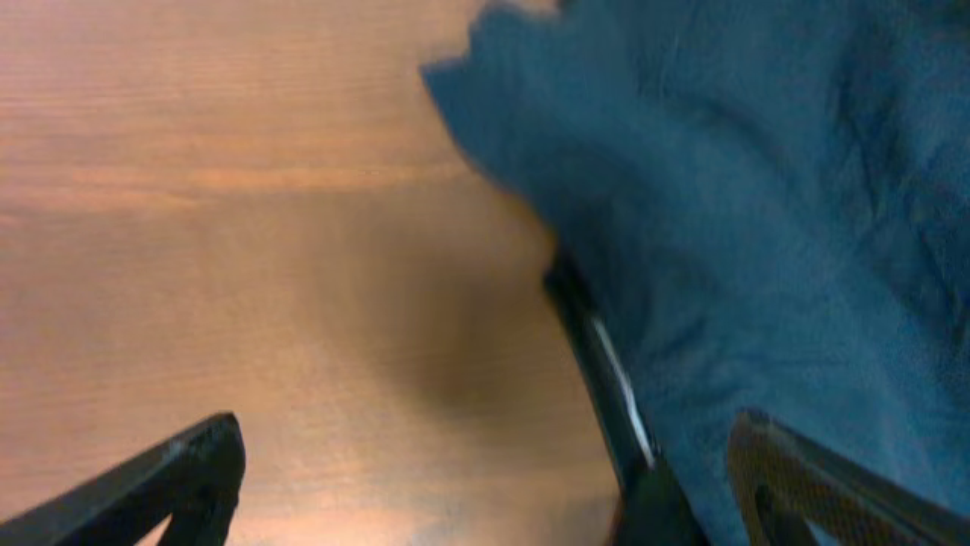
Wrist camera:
1. need to line the fingers up with the navy cloth at (725, 137), which way, left or right?
[A] right
[B] left
[A]
2. tcp to the navy cloth at (725, 137) along the approach axis, how far
[A] 11.7 inches
[B] 16.9 inches
[C] 8.1 inches
[D] 24.3 inches
[C]
3. Is the navy cloth at (725, 137) higher or lower than the gripper's aim point in the wrist camera, and by what distance?
[A] 1.0 inches up
[B] 1.0 inches down
[A]
